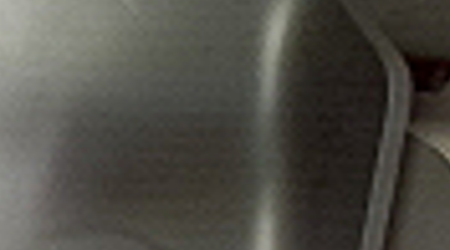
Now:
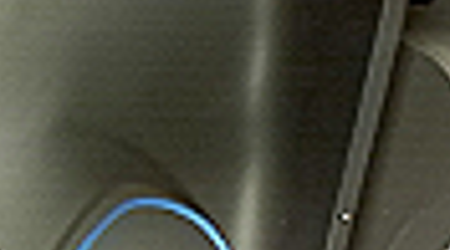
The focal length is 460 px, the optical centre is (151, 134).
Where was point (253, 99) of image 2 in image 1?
[262, 185]
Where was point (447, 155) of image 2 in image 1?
out of view
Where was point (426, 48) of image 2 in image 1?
[432, 140]
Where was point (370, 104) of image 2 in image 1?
[381, 195]
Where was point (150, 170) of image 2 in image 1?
out of view
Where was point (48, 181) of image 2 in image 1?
out of view
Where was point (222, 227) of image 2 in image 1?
out of view
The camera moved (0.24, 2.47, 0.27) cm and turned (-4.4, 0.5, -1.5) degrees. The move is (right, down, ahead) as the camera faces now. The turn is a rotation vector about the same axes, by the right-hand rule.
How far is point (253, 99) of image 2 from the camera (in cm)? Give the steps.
In image 1: (262, 185)
Lens distortion: small
Without the rotation = (262, 185) rotated by (4.4, -0.5, 1.5) degrees = (256, 152)
Shift in y = 152 − 99 = 53 px
Pixels from centre = 152 − 134 = 18 px
Depth = (focal length × move down − pixels from centre × move ahead) ÷ shift = (460 × 2.47 − 18 × 0.27) ÷ 53 = (1136.2 − 4.86) ÷ 53 = 1131.34 ÷ 53 = 21.3 cm
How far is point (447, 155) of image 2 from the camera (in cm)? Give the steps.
In image 1: out of view, so can't triangulate
Estimated depth ≈ 16.4 cm
